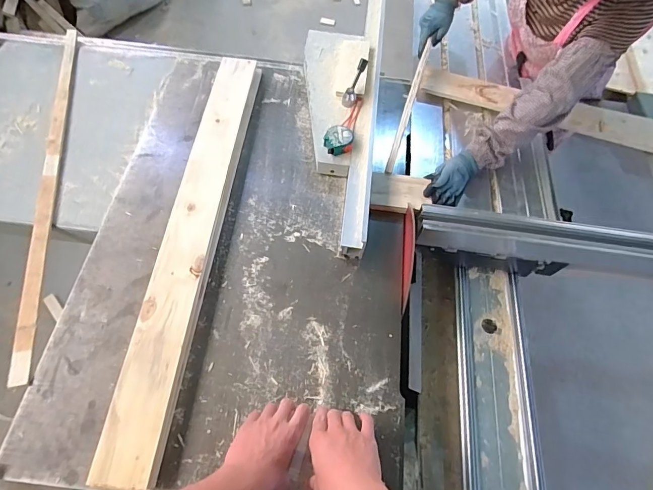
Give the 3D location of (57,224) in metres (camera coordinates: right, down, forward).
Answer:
(-0.533, -0.040, 0.756)

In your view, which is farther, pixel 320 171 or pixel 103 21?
pixel 103 21

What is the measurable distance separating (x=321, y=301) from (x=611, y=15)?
78.7cm

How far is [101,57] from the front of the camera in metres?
0.950

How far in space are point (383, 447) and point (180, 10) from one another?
7.164 feet

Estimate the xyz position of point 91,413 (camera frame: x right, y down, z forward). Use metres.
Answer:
(-0.379, 0.272, 0.617)

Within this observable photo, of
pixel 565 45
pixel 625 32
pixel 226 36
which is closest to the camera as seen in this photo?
pixel 625 32

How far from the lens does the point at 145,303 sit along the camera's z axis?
2.224ft

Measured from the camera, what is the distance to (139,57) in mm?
977

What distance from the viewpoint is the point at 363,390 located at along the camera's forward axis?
2.236ft

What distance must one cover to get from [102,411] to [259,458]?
305mm

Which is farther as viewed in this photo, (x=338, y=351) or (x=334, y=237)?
(x=334, y=237)

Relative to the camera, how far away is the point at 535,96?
2.701 feet

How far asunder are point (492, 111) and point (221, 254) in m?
0.792

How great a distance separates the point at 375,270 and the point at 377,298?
61mm

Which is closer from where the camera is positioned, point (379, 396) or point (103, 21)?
point (379, 396)

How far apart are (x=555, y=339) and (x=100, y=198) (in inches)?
71.56

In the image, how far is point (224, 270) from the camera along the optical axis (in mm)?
768

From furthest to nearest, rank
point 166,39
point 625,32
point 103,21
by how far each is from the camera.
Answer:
point 166,39 → point 103,21 → point 625,32

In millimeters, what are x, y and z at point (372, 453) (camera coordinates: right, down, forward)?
(61, 274, 503)

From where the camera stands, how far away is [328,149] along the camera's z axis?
33.21 inches

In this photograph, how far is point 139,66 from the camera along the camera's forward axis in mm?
965

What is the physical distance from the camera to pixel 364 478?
17.85 inches
